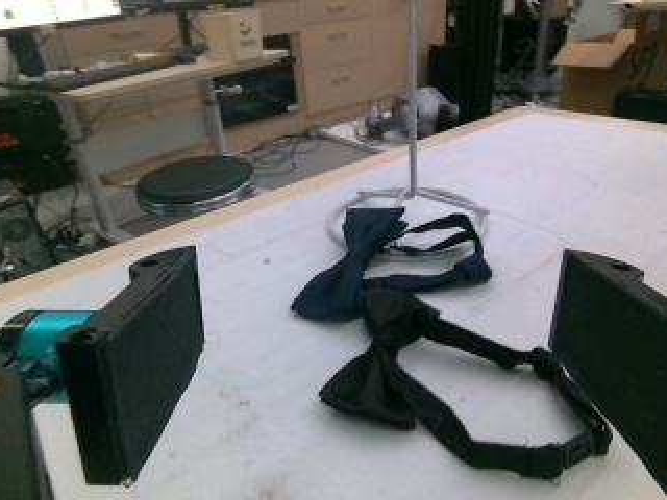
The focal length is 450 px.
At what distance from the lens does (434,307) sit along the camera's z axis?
0.292 metres

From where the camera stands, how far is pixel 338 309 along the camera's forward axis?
0.285m

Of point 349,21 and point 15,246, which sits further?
point 349,21

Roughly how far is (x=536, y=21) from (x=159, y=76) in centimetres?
314.5

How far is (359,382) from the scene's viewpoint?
22.7 centimetres

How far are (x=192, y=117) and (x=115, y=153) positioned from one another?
36.6 centimetres

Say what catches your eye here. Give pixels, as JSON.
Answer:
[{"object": "black bow tie", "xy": [380, 380]}]

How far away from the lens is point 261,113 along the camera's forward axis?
276.9 centimetres

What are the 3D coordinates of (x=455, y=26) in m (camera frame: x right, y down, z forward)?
(0.892, -1.643, 3.291)

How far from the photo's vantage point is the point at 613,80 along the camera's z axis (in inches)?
76.40

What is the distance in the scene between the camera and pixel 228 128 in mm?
2632

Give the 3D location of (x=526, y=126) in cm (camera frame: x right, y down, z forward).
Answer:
(26.5, -17.1, 62.0)

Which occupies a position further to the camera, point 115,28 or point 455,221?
point 115,28

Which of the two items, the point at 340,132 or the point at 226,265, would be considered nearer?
the point at 226,265

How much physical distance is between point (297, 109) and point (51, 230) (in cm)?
163.8

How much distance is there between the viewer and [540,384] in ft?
0.759

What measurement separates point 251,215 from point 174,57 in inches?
54.67

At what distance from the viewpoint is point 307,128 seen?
9.821 feet
